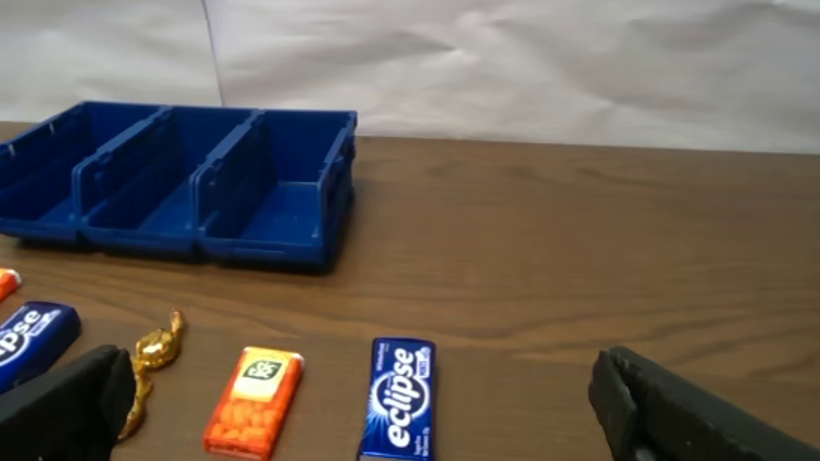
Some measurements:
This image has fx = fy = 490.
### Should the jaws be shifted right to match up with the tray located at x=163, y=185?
No.

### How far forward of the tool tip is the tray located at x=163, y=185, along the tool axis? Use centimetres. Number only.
35.2

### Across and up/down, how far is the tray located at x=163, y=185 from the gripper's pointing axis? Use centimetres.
left 21.0 / down 14.5

